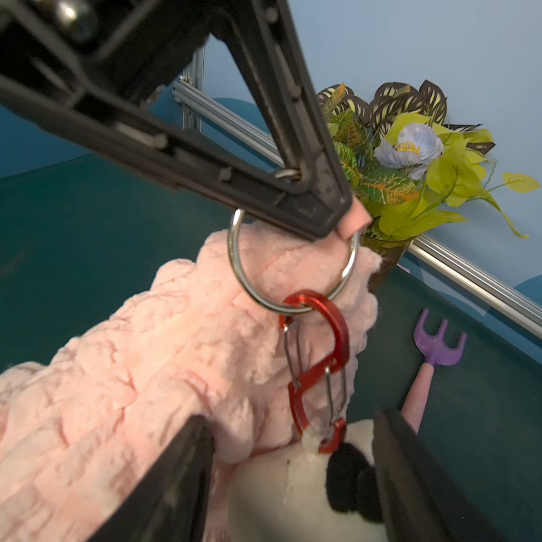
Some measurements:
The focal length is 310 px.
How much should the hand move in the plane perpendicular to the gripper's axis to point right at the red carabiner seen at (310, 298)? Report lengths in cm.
Right: 0.7 centimetres, then up: 3.4 centimetres.

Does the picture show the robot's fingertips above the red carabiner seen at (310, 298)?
No.

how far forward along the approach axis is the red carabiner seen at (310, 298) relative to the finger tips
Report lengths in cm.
1.8 centimetres.

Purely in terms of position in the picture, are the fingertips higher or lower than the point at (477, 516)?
Higher.

